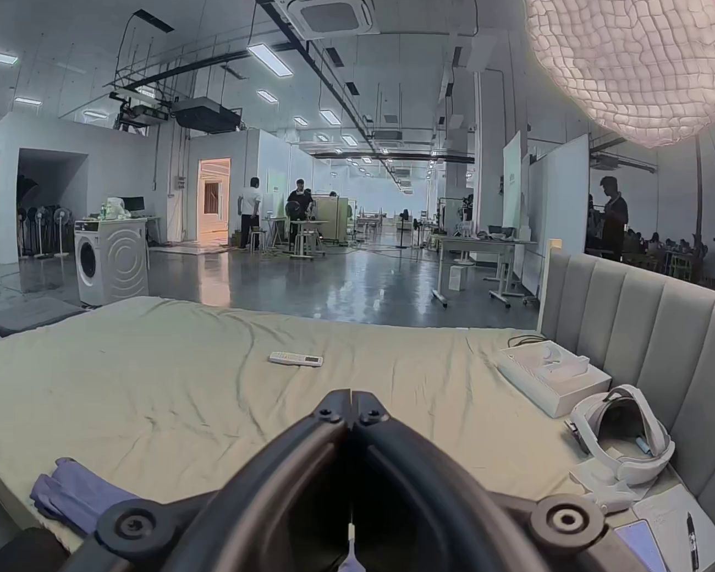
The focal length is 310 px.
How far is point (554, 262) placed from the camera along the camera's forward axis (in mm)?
1066

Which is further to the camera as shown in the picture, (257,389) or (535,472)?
(257,389)

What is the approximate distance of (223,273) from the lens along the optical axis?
14.766 feet

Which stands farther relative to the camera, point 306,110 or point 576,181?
point 306,110

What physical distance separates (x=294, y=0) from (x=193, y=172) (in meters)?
5.932

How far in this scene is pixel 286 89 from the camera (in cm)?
670.8

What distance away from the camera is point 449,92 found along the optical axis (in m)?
6.258

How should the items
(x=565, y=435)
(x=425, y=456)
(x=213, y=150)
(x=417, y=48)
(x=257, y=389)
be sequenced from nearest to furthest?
(x=425, y=456) → (x=565, y=435) → (x=257, y=389) → (x=417, y=48) → (x=213, y=150)

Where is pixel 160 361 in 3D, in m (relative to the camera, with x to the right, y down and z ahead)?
(-0.584, 0.234, 0.800)

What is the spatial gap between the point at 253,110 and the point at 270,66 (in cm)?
324.3

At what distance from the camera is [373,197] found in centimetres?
706.6

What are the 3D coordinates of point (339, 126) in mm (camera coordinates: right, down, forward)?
(-422, -3887, 7002)

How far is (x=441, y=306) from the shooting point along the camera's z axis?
330.2 centimetres

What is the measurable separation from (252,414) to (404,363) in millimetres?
482

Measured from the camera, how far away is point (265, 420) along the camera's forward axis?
622 mm

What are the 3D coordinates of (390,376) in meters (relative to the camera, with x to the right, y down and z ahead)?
(0.094, 0.255, 0.858)

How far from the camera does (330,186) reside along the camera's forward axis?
23.478ft

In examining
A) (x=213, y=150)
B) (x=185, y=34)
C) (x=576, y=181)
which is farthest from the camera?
(x=213, y=150)

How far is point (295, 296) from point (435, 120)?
5886 mm

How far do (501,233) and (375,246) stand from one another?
3675mm

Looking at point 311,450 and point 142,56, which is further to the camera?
point 142,56

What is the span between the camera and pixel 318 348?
1.016 meters

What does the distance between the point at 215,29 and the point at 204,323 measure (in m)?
6.741
